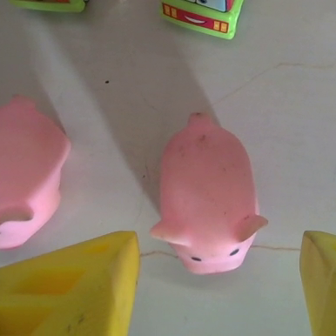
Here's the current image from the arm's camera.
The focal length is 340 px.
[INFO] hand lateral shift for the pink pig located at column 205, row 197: left 0.2in
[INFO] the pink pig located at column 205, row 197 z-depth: 3.8in
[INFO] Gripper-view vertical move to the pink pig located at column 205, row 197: up
